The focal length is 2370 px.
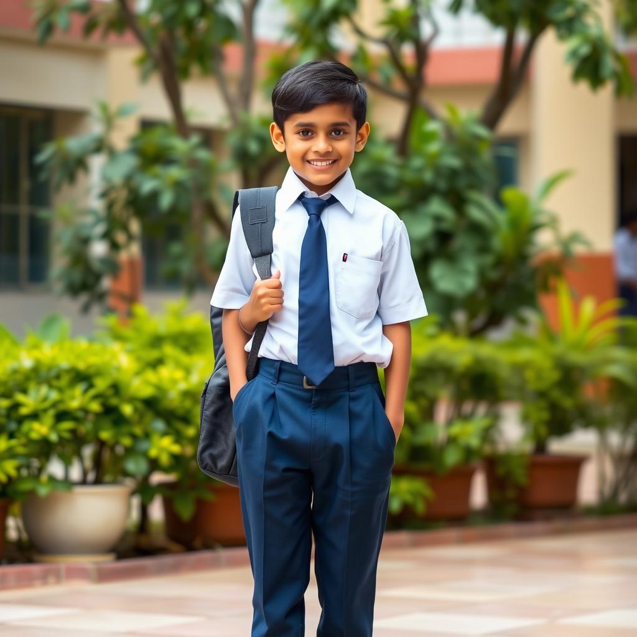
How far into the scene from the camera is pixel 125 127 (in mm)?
25791

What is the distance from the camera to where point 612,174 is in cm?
2688

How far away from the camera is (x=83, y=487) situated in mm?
11147

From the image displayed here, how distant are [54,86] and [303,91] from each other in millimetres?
18886

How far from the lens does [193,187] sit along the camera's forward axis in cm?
1584

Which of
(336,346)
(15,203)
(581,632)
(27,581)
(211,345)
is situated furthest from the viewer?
(15,203)

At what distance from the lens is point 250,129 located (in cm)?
1626

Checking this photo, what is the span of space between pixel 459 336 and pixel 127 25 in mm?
3439

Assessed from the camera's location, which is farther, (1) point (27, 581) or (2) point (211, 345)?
(2) point (211, 345)

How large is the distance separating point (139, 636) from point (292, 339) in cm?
303

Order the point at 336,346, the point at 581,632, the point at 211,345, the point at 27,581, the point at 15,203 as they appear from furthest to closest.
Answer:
the point at 15,203 > the point at 211,345 > the point at 27,581 > the point at 581,632 > the point at 336,346

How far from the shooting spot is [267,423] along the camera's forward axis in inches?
225

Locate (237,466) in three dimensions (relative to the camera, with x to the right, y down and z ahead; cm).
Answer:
(-21, 38, 610)

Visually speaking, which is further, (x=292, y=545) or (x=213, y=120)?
(x=213, y=120)

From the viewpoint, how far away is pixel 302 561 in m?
5.89

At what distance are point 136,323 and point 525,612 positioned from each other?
4.58 metres

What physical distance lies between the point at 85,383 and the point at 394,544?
2.78 meters

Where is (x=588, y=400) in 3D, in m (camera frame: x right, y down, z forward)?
(1.76, 0.54, 15.52)

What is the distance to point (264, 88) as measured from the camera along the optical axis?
1812 cm

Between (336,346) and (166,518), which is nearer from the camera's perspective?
(336,346)

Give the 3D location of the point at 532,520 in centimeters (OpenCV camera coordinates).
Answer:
(138, 130, 1527)

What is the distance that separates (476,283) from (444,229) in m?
0.64

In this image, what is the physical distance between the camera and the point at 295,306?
5829 mm
